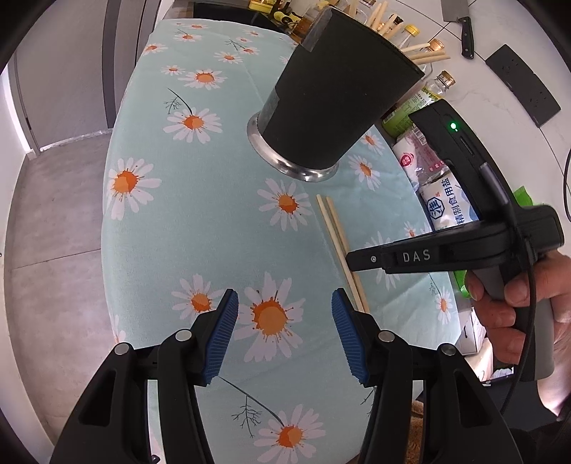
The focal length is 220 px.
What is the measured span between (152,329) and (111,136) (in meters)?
0.18

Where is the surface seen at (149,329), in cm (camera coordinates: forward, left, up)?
(11.6, 9.1, -6.0)

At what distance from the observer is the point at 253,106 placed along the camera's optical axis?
24.1 cm

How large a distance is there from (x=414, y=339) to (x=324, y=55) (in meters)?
0.30

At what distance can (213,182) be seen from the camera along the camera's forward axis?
178mm

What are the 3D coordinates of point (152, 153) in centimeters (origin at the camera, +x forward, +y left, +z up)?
(16.1, 12.1, 7.7)

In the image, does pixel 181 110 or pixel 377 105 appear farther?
pixel 181 110

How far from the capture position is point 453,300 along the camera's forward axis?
0.952 ft

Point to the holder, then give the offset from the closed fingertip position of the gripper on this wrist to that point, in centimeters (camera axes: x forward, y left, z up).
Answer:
(339, 106), offset (2.0, -4.2, 14.1)

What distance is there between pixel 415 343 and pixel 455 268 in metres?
0.18

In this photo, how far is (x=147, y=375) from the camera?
60 millimetres

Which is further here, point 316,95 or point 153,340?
point 316,95

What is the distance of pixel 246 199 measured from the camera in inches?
7.36

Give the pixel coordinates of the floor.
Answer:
[53,213]

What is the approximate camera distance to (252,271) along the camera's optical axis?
16.5 centimetres

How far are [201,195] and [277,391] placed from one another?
0.17m

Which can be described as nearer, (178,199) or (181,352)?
(181,352)

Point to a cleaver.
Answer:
[464,25]

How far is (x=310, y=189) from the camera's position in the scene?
0.23 meters

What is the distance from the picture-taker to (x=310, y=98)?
6.02 inches
